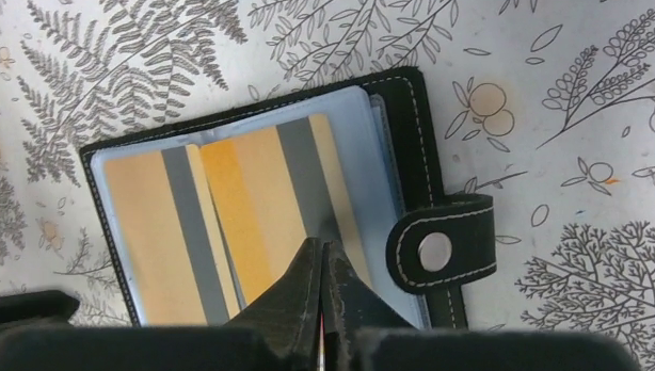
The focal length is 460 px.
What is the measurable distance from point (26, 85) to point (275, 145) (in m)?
0.149

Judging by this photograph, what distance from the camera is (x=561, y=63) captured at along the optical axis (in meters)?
0.124

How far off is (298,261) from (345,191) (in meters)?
0.038

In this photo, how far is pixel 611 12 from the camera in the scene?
0.117 meters

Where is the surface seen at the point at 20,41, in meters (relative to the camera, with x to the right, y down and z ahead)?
(-0.145, -0.068, 0.217)

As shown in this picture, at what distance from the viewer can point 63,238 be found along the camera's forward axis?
23.8cm

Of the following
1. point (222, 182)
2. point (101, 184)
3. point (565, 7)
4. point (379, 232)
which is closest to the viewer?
point (565, 7)

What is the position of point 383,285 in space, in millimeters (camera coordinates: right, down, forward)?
(18, 33, 152)

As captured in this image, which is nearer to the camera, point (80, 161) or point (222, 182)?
point (222, 182)

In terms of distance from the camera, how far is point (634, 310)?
0.427 ft

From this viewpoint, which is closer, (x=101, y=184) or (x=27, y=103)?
(x=101, y=184)

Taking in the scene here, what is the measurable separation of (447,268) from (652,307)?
58mm

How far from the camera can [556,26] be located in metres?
0.123

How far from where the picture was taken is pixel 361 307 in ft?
0.293

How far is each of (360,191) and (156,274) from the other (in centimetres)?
10.4

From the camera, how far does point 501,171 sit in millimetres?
137

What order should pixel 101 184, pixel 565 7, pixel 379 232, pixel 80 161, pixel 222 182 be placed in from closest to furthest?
1. pixel 565 7
2. pixel 379 232
3. pixel 222 182
4. pixel 101 184
5. pixel 80 161

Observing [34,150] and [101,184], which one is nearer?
[101,184]

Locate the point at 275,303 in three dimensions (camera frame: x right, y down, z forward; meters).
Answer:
(-0.010, 0.023, 0.091)

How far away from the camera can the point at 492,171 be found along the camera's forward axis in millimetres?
139

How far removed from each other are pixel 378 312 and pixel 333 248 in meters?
0.047

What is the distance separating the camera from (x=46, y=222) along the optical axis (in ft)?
0.789

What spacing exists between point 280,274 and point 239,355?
138 millimetres
